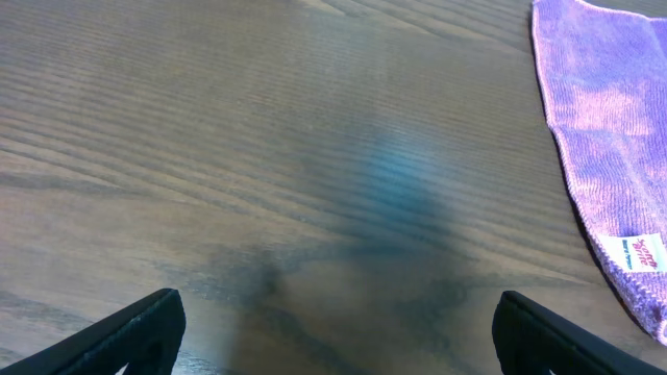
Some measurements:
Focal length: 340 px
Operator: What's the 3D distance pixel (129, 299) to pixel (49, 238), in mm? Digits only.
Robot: 54
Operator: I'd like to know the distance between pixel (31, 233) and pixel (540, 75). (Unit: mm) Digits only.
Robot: 346
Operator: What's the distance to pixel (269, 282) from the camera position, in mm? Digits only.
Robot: 172
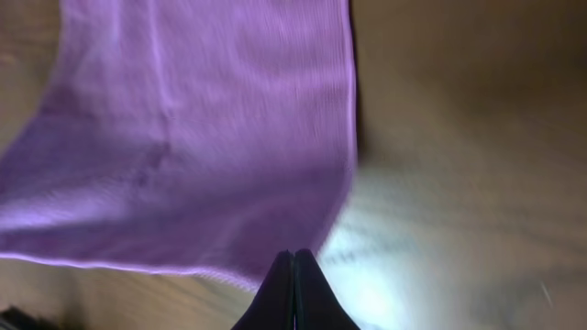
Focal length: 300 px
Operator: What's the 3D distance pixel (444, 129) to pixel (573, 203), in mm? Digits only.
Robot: 65
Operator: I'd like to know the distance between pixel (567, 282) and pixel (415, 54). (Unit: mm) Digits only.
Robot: 134
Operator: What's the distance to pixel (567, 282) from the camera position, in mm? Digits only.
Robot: 141
